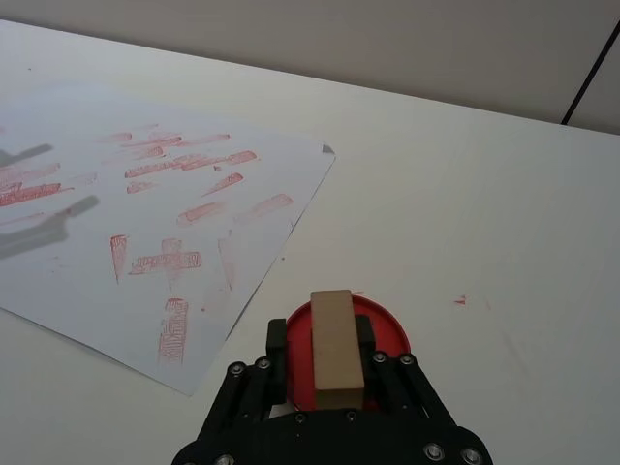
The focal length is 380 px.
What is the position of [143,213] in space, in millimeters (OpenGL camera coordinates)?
(-113, 13, -256)

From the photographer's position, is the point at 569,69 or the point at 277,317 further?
the point at 569,69

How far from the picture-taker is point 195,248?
23.7 cm

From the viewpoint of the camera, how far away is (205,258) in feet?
0.76

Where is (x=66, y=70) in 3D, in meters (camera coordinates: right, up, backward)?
(-0.249, 0.166, -0.384)

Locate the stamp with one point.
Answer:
(336, 354)

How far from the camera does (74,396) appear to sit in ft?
0.58

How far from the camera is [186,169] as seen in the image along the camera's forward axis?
28.6 centimetres

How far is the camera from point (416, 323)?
0.665 ft

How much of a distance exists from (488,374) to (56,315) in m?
0.23

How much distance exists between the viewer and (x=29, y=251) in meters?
0.23

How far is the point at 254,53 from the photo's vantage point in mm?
393

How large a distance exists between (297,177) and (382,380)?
0.573 ft

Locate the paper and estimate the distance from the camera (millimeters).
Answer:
[146,214], 256 millimeters

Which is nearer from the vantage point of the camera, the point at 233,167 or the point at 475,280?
the point at 475,280

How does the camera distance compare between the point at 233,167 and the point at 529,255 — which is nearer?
the point at 529,255

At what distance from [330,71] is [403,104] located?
8.3 centimetres

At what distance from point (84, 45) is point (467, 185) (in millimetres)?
434

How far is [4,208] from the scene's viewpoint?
10.16 inches
